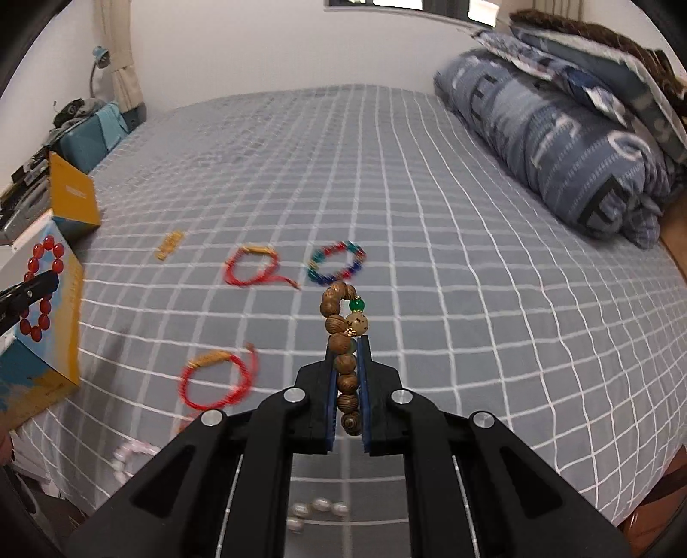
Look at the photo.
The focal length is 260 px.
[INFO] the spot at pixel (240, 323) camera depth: 9.5 inches
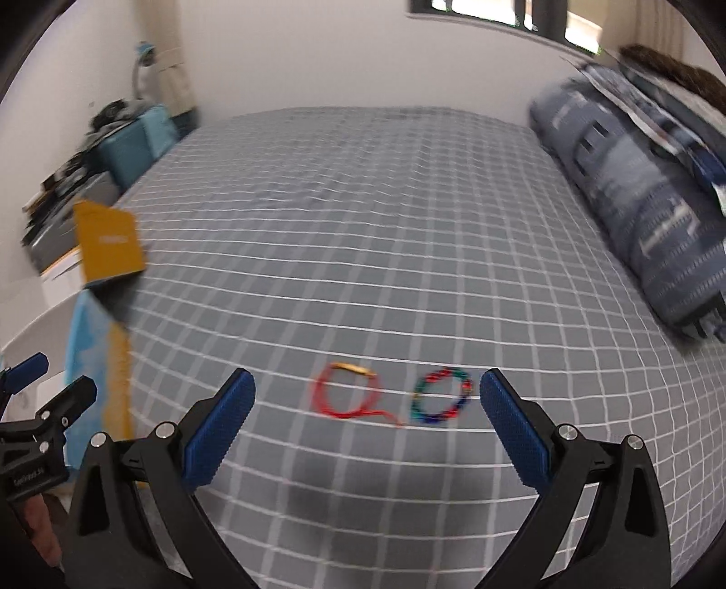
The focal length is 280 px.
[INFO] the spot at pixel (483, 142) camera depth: 27.5 inches
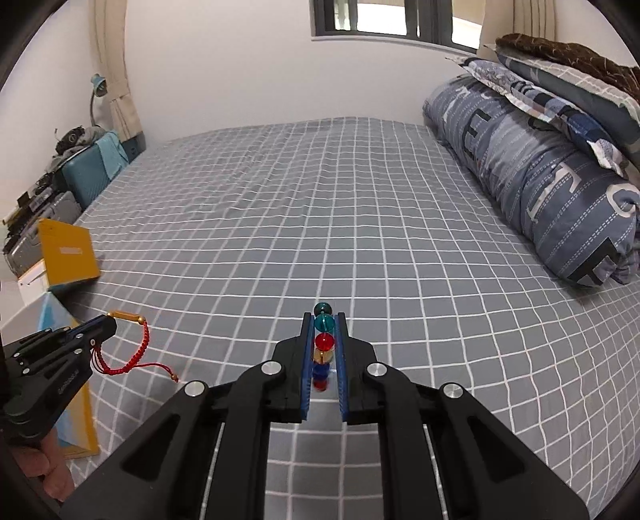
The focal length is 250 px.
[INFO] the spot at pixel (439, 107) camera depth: 27.3 inches
